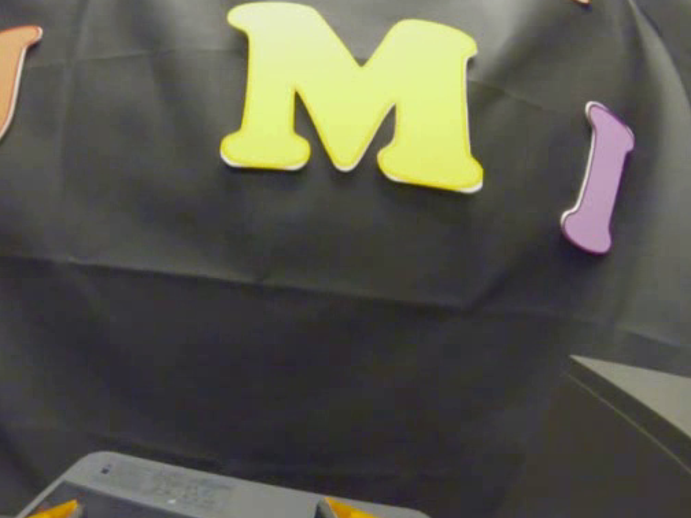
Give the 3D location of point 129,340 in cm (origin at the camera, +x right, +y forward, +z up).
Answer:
(-32.1, 59.4, -13.6)

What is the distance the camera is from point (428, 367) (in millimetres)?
656

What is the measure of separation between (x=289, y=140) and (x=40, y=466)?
800mm

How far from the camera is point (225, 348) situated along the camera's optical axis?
612mm

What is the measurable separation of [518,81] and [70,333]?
0.87 meters

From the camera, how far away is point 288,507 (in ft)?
1.03

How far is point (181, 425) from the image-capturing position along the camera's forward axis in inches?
24.34

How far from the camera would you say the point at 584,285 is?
2.231 ft

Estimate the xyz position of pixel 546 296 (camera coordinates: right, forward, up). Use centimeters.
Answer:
(33.7, 67.2, -5.1)

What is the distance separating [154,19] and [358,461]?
880 millimetres

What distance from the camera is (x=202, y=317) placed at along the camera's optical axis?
603 millimetres

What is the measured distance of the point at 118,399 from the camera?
23.71 inches

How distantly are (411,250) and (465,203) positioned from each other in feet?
0.38

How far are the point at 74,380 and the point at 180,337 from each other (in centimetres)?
21.2

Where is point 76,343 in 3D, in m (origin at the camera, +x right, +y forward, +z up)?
(-0.417, 0.585, -0.143)

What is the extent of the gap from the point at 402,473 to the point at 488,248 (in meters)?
0.44

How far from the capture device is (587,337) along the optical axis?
69.1 cm

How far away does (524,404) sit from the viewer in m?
0.69
